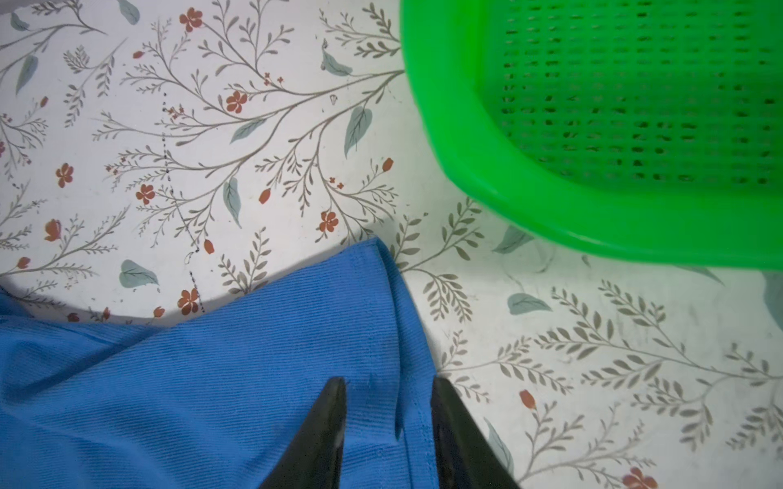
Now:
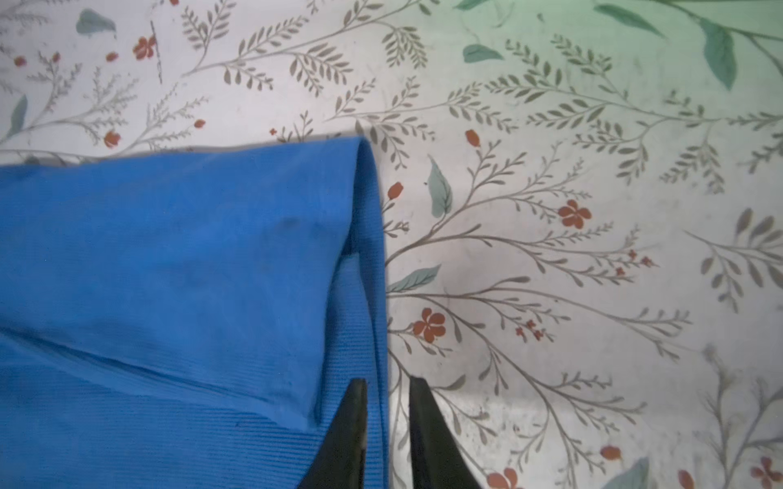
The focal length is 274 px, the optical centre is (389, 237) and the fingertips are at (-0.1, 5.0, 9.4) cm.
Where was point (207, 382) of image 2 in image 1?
out of view
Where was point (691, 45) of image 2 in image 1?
[748, 290]
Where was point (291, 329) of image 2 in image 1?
out of view
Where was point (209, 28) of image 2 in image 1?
[248, 279]
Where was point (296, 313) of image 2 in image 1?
out of view
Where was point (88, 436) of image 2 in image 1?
out of view
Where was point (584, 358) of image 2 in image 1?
out of view
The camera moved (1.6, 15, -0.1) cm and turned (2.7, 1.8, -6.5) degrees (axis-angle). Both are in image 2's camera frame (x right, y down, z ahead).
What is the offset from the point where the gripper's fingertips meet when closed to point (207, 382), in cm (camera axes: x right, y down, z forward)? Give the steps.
Match in image 1: out of view, so can't triangulate
Depth ≈ 12.9 cm
Right of the camera ≈ -8.6 cm
Down from the camera ≈ 6.4 cm
From the fingertips = (right, down, depth) - fingertips = (-8.6, 6.4, 12.9) - (-0.1, 5.0, 9.4) = (-8.5, 1.4, 3.5) cm
Between the fingers? no
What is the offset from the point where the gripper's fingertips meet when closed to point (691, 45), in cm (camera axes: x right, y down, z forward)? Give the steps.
Match in image 1: (748, 290)
Lens distortion: small
With the camera's turn undone = (748, 290) rotated by (-2.7, -1.8, 6.5) degrees = (721, 340)
Parallax in y = 340 - 45 = 295 px
Pixels from centre = 340 - 237 = 103 px
Depth = (focal length * move down - pixels from centre * move ahead) / parallax = (274 * 15 - 103 * (-0.1)) / 295 = (4110 - (-10.3)) / 295 = 4120.3 / 295 = 14.0 cm
Right of the camera ≈ 15.5 cm
Down from the camera ≈ -9.3 cm
From the fingertips = (right, down, depth) - fingertips = (15.5, -9.3, 14.0) - (-0.1, 5.0, 9.4) = (15.6, -14.3, 4.6) cm
Between the fingers? no
